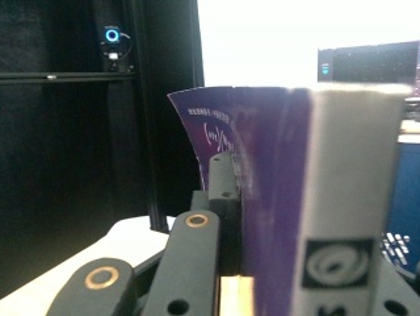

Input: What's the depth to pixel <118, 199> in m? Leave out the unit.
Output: 1.72
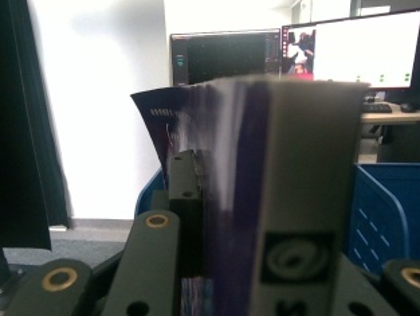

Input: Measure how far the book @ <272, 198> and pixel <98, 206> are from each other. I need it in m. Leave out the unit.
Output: 2.00
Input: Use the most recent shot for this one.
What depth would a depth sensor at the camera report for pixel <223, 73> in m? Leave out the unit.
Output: 1.63
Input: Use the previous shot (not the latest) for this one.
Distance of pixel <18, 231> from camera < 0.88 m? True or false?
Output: False
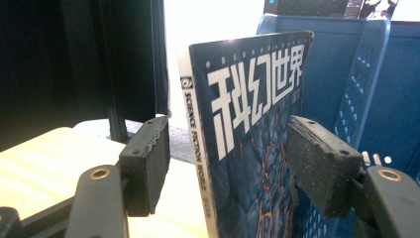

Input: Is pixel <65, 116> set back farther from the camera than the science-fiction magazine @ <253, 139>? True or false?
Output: True
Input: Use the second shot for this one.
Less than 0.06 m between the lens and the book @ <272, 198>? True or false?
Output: True
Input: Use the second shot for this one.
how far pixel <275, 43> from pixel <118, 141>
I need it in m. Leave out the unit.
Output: 1.08
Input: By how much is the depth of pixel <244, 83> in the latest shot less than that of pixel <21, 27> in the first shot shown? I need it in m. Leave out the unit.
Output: 1.08
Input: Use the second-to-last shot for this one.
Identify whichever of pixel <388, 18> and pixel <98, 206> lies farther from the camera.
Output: pixel <98, 206>
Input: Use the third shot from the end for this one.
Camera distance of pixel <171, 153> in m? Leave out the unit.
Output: 1.73
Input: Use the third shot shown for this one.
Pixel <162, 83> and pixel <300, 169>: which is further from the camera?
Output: pixel <162, 83>
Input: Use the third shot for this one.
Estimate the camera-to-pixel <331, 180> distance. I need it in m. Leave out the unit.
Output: 0.07
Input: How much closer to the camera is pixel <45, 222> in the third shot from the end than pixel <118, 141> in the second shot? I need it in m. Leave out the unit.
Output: 0.43
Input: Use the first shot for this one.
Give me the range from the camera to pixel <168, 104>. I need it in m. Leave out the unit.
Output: 1.67
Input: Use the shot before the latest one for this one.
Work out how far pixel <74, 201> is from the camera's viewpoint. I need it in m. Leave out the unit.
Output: 1.86
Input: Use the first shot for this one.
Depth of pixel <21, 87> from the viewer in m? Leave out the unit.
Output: 1.21
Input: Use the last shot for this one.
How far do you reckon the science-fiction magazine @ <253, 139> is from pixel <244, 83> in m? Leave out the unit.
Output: 0.04
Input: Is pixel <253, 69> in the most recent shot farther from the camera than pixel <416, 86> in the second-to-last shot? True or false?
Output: False
